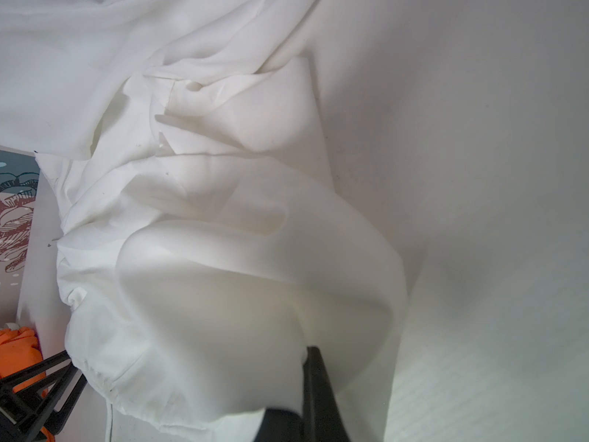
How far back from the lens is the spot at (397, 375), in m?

around 0.126 meters

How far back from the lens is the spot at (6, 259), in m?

around 0.552 meters

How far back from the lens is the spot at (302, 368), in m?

around 0.082 meters

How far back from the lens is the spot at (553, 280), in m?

around 0.092 meters

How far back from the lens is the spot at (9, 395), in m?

around 0.239 meters

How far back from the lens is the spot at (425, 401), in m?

around 0.120 meters

